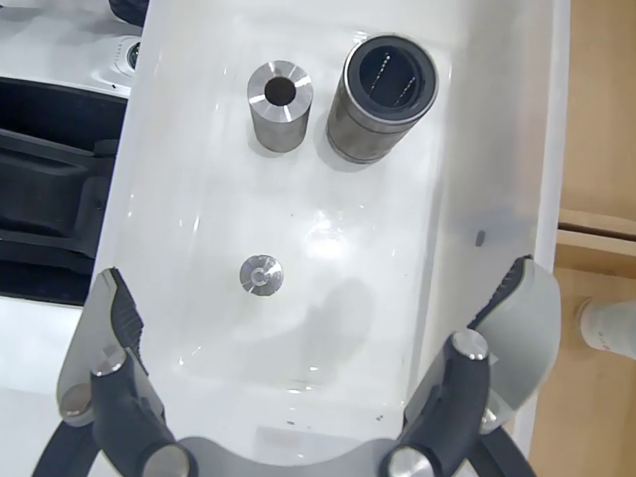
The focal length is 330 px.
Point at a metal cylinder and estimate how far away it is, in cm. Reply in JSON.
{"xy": [389, 81], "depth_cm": 18.8}
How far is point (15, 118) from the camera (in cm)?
53.8
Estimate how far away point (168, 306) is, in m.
0.226
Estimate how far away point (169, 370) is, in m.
0.229
